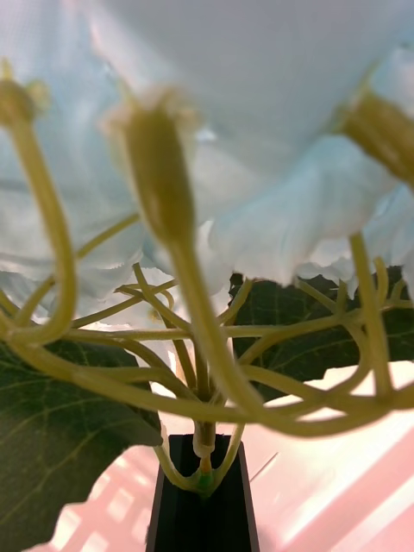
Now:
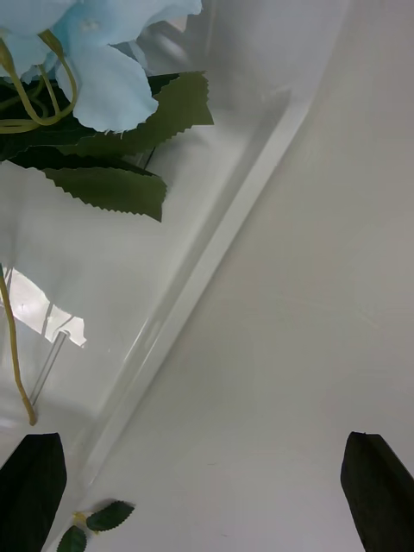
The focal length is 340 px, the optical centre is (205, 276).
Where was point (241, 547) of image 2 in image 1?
out of view
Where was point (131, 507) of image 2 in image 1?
out of view
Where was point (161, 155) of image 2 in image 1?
out of view
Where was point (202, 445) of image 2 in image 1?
out of view
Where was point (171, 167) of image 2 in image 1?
out of view
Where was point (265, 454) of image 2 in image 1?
out of view
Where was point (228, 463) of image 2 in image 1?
out of view
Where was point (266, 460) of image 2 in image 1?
out of view
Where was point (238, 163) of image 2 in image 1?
out of view
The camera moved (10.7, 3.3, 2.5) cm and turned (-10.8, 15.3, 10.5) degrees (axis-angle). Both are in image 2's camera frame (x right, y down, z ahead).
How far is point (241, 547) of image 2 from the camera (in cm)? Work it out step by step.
Match in image 1: out of view, so can't triangulate
Estimated depth ≈ 36.9 cm
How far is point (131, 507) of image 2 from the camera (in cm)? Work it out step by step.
Match in image 1: out of view, so can't triangulate
Estimated depth ≈ 33.5 cm
